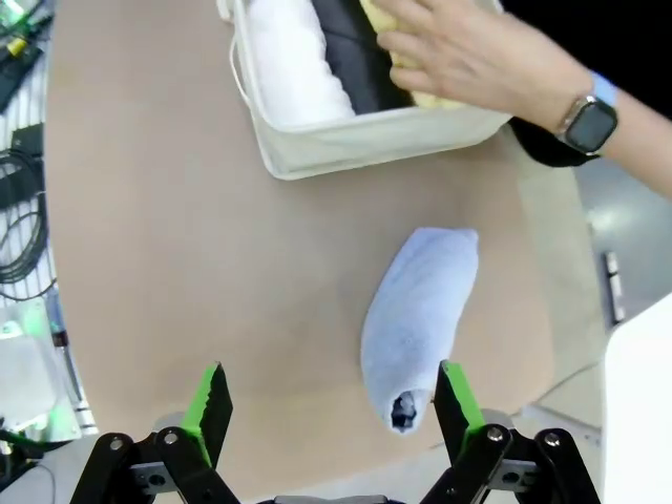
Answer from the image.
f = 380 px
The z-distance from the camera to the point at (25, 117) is 497mm.
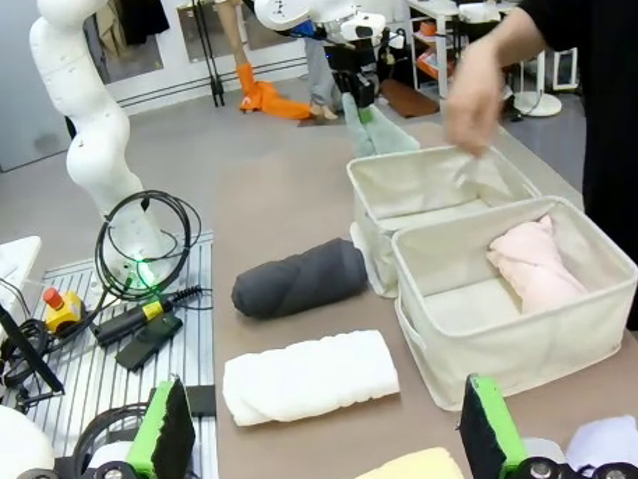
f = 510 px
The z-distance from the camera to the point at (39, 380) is 926mm.
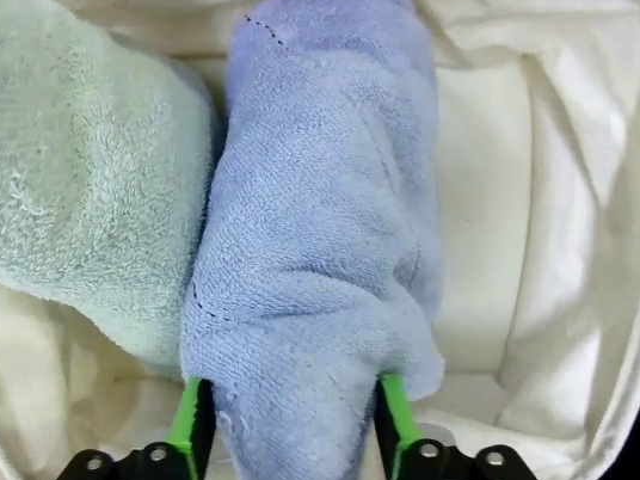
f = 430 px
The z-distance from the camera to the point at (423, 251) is 152mm.
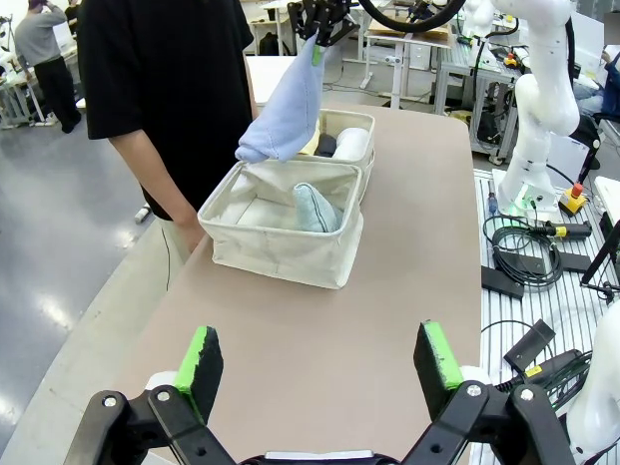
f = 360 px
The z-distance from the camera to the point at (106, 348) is 1520mm.
